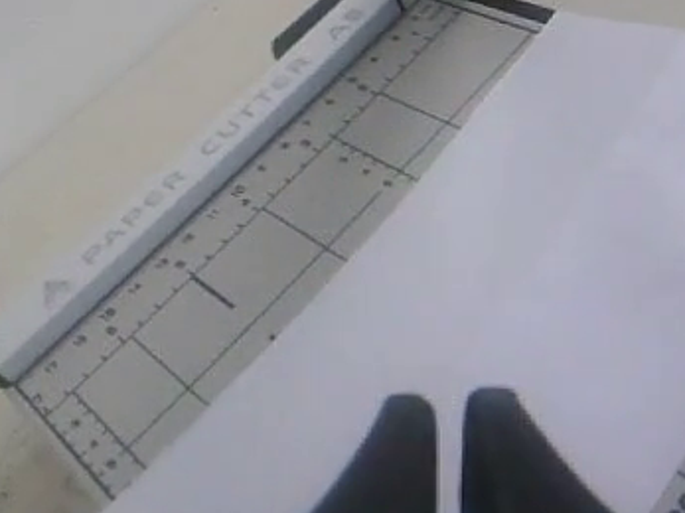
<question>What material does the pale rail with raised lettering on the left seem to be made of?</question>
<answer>Plastic</answer>
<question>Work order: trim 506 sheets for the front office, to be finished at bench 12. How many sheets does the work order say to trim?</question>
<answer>The work order says to trim 506 sheets.</answer>
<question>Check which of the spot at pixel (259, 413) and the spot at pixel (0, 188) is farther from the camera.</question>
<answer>the spot at pixel (0, 188)</answer>
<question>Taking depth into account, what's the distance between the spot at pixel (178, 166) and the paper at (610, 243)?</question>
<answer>approx. 139 mm</answer>
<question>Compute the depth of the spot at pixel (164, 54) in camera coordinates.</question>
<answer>approx. 444 mm</answer>
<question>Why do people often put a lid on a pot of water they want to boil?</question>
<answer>The lid keeps heat in, so the water boils sooner.</answer>
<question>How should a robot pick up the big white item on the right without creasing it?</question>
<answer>Grip an edge gently</answer>
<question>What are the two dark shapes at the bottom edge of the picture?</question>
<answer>The gripper's fingers</answer>
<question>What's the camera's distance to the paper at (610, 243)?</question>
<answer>approx. 225 mm</answer>
